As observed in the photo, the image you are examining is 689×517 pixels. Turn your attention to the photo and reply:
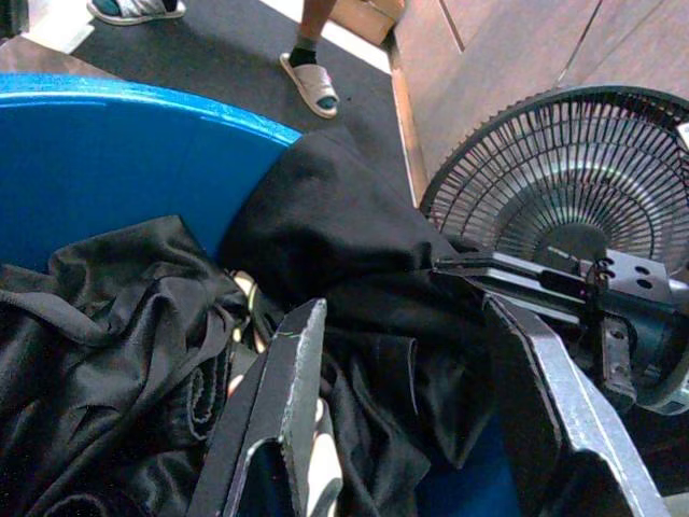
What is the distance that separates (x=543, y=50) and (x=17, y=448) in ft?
3.484

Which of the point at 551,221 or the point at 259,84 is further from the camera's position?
the point at 259,84

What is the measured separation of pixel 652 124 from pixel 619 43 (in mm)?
465

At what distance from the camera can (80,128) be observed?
0.188m

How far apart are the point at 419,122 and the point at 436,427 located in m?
1.208

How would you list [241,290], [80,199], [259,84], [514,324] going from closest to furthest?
1. [514,324]
2. [80,199]
3. [241,290]
4. [259,84]

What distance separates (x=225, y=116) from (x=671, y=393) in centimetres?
23.4

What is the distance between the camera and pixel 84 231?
0.222 metres

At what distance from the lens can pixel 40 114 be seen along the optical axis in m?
0.172

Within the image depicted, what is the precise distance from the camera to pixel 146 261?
235 mm

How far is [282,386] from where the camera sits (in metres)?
0.076

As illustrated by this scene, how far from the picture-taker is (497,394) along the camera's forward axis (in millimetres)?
95

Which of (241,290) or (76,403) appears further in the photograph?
(241,290)

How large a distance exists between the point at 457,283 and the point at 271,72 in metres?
1.130

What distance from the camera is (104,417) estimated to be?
171mm

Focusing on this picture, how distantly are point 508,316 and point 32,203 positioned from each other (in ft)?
0.663

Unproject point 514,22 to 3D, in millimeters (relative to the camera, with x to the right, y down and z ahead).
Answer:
(395, -560, 1032)

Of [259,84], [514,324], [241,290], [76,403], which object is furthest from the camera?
[259,84]

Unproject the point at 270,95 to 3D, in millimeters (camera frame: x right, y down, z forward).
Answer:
(-198, -420, 1126)

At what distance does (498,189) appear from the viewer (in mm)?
451

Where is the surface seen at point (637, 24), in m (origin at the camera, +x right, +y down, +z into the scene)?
(0.491, -0.397, 0.739)

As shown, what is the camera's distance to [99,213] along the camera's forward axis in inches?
8.74

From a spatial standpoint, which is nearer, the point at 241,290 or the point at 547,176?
the point at 241,290
